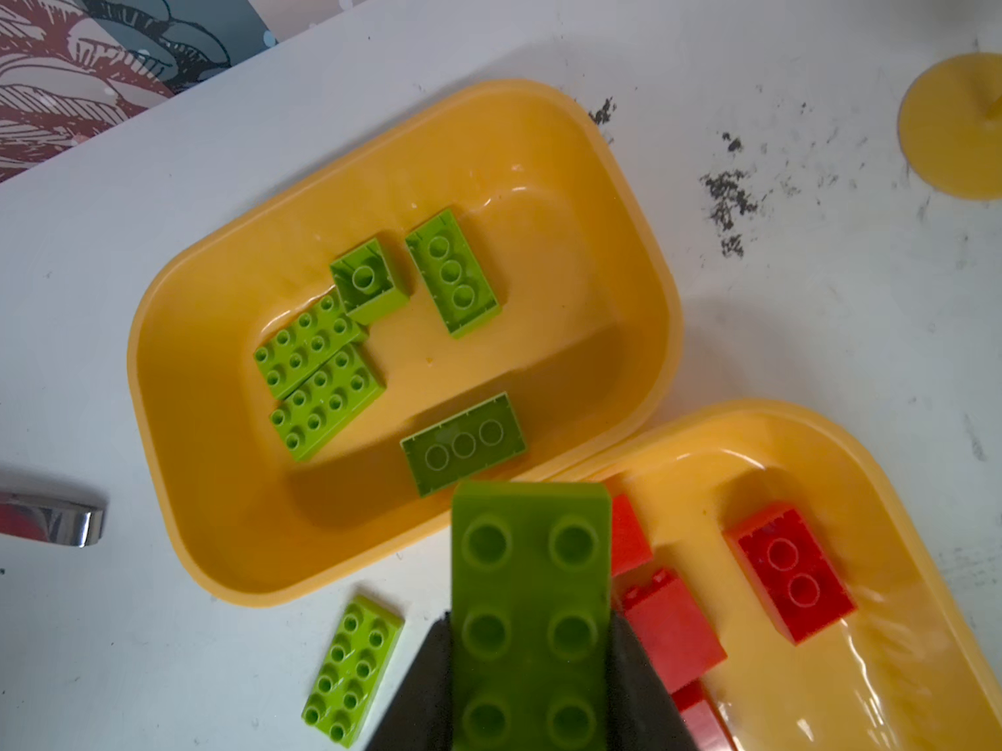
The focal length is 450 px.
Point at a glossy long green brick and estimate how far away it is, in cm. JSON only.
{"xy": [530, 547], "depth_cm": 8.4}
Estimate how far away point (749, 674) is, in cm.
21.5
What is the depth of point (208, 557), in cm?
20.0
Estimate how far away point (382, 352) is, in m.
0.26
